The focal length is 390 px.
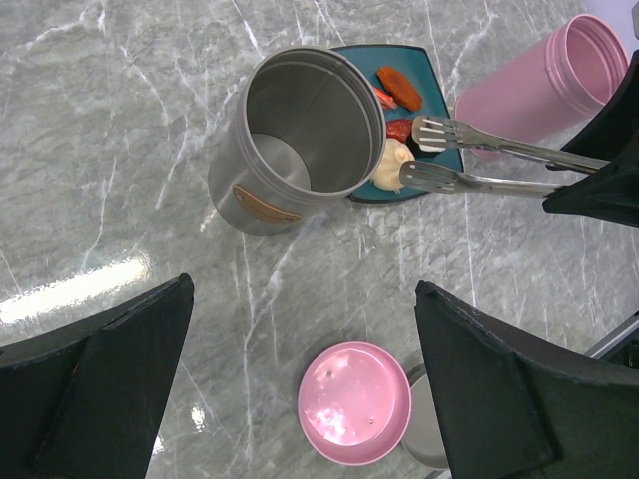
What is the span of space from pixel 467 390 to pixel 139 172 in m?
0.344

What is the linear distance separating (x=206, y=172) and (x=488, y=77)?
0.359 m

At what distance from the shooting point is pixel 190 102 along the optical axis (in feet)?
1.264

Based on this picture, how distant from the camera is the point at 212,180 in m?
0.358

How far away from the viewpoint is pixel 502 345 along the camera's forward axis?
84 mm

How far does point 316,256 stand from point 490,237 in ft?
0.824

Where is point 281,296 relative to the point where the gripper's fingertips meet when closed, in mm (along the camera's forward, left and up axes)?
(242, 31, -37)

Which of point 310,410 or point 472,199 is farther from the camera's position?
point 472,199

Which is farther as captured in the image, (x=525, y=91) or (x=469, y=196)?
(x=469, y=196)

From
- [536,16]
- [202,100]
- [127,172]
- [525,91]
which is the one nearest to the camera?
[127,172]

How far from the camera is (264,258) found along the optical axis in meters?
0.390

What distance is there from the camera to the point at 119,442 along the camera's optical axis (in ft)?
0.321

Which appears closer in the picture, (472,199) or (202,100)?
(202,100)

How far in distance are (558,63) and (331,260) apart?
0.301m

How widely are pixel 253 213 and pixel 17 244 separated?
193 mm

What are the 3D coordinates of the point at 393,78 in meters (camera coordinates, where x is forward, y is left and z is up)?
(0.462, -0.090, 0.194)

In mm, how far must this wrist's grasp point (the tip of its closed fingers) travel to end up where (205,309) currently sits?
238

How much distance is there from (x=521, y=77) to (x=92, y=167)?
0.444 m

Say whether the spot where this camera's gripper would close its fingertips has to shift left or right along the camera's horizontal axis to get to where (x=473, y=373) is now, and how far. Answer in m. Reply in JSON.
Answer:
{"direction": "right", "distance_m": 0.043}

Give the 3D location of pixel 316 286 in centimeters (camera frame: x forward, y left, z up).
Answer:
(40.7, 0.2, -4.7)

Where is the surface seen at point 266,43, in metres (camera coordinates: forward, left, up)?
(0.427, 0.057, 0.219)

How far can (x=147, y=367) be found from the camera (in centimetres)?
11.3

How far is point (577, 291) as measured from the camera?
22.17 inches

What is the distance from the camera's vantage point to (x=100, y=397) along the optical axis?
0.291 ft

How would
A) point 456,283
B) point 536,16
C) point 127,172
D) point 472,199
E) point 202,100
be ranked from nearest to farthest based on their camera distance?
point 127,172, point 202,100, point 456,283, point 472,199, point 536,16

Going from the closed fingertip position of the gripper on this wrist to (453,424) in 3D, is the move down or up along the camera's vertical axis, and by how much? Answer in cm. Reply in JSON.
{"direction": "down", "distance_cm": 3.2}

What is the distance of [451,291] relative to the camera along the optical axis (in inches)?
18.66
